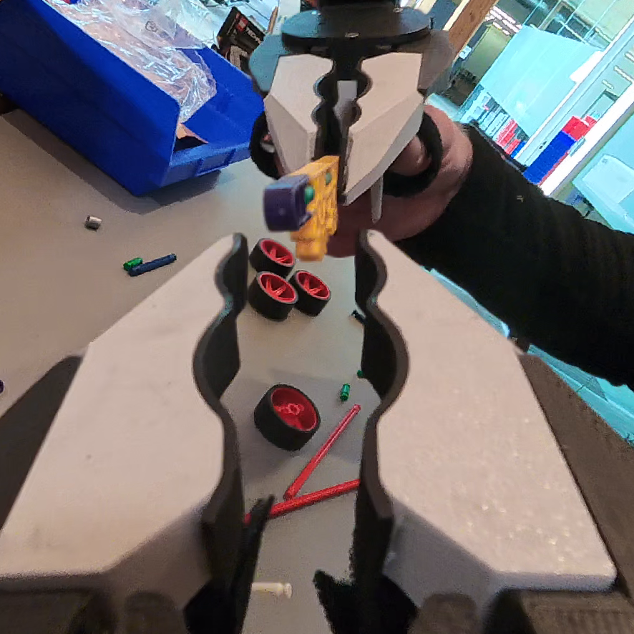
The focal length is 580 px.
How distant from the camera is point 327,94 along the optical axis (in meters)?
0.244

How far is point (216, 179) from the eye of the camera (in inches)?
25.71

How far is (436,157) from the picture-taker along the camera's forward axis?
0.304 m

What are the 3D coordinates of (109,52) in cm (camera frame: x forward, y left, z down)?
(46.2, 17.2, -21.8)

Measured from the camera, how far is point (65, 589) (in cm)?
6.2

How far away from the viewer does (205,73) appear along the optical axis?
592 mm

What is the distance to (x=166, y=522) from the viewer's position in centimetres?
6.8

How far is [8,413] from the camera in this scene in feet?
0.270

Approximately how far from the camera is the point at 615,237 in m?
0.448

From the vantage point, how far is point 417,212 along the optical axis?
1.169 ft
